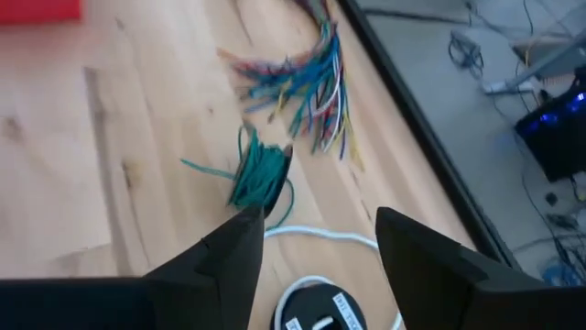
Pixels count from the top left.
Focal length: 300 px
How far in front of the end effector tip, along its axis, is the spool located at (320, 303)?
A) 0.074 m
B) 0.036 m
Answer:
A) 0.074 m
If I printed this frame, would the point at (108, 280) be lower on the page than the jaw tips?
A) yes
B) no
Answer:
A) yes
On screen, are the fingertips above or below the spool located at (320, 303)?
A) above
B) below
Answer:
A) above
